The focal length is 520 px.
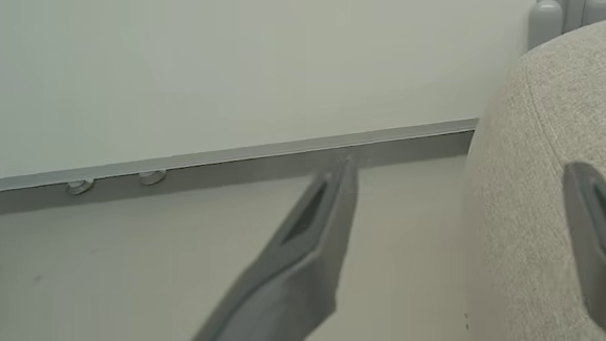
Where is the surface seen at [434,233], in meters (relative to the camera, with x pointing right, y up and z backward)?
(0.157, -0.078, -0.613)

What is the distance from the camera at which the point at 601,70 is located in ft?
0.812

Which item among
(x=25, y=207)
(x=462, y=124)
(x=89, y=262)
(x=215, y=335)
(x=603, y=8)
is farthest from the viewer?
(x=25, y=207)

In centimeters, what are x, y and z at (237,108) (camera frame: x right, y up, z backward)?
(-7.7, 7.7, -66.7)

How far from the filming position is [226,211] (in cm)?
73.7

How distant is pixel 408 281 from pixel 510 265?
0.341 m

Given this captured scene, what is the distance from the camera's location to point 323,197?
98mm

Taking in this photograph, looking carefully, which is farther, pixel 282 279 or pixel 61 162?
pixel 61 162

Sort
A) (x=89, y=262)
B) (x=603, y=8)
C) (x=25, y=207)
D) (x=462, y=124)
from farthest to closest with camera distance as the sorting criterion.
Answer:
(x=25, y=207) > (x=89, y=262) > (x=462, y=124) > (x=603, y=8)

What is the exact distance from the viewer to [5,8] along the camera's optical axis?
1.992ft

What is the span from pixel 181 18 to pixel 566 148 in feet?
1.544

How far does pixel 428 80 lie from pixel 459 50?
55 millimetres

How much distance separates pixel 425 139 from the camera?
2.444ft

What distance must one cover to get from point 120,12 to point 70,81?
0.116m

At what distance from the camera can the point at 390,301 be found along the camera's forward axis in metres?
0.564

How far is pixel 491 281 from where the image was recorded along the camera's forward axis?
267 millimetres

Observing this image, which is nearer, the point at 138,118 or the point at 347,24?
the point at 347,24

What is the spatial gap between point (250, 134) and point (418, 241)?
10.04 inches

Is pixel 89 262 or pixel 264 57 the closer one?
pixel 264 57

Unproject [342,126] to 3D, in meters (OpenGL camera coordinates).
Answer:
(0.050, 0.056, -0.671)

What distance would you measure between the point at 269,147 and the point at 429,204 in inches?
8.68

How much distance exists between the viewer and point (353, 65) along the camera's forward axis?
1.999 feet

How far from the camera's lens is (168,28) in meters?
0.604
